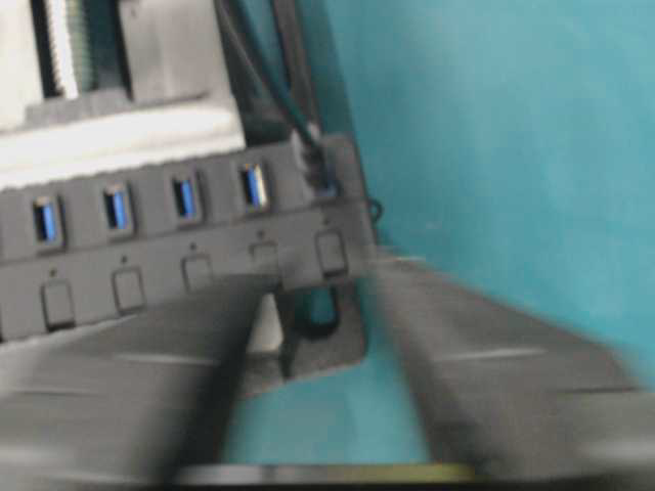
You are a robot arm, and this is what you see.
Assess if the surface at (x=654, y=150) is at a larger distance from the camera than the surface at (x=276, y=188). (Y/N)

Y

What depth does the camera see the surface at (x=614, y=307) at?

26.5 cm

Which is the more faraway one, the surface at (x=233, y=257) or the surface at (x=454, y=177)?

the surface at (x=454, y=177)

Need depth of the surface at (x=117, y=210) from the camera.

20.4 cm

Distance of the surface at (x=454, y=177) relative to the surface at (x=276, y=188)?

9.3 cm

